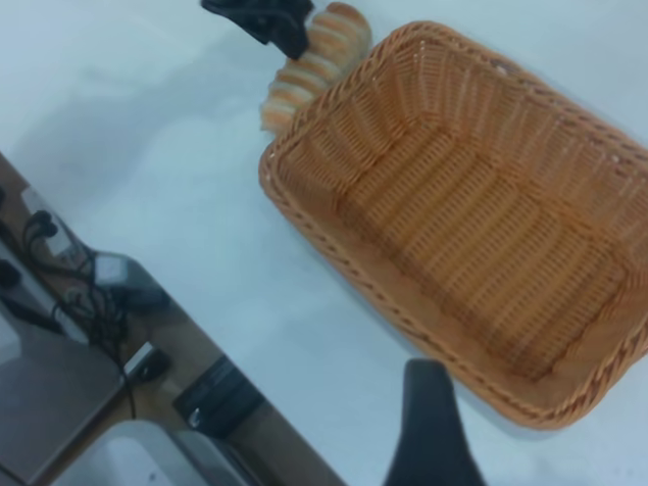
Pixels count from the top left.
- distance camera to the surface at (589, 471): 44.2 centimetres
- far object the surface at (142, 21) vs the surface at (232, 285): the surface at (142, 21)
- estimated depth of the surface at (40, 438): 118.9 centimetres
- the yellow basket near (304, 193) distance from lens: 50.2 centimetres
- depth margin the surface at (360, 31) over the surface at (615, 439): 10.6 centimetres
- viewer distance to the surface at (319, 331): 51.2 centimetres
